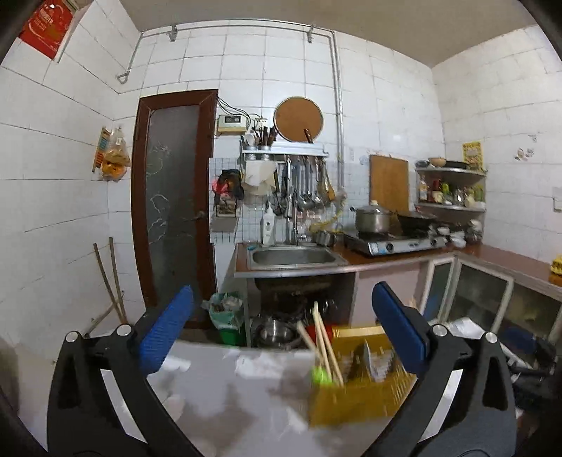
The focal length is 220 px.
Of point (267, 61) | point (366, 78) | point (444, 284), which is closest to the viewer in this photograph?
point (444, 284)

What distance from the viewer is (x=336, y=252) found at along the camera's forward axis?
50.47 inches

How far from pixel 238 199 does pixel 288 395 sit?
3.986 feet

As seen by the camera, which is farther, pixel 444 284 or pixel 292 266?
pixel 444 284

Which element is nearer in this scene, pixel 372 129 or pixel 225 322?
pixel 225 322

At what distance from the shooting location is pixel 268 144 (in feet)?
4.606

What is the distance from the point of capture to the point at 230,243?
150.6 centimetres

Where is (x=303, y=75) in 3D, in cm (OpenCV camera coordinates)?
(17.5, -117.7, 142.0)

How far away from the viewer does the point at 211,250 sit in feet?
4.895

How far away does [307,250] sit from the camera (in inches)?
53.13

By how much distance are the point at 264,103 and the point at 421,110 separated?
1.588 m

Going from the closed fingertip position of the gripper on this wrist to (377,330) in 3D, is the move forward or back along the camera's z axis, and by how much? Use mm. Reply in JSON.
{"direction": "forward", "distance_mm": 154}

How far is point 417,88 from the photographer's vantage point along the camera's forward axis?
1.608m

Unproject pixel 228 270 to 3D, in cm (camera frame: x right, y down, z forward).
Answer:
(-38.0, 33.9, 152.9)

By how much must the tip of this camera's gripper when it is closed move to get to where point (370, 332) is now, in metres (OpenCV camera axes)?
(0.137, 0.132, 0.153)

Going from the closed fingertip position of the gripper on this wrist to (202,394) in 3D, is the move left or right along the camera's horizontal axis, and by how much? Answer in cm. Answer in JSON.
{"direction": "left", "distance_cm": 14.5}

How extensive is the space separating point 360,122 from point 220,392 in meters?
1.848

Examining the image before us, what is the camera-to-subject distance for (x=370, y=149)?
1589 mm

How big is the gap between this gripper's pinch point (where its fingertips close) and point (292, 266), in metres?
0.934

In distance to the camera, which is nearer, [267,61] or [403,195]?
[267,61]

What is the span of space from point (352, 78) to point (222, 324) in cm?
209.4

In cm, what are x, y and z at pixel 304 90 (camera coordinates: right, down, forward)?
(18.1, -102.3, 144.1)

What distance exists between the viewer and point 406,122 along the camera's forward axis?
1.625 m

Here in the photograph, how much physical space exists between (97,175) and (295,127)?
1514 mm

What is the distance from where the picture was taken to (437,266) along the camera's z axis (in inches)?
46.38

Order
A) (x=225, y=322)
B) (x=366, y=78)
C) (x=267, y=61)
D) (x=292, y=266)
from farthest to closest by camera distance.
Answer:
(x=366, y=78)
(x=267, y=61)
(x=225, y=322)
(x=292, y=266)

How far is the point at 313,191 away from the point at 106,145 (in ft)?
5.268
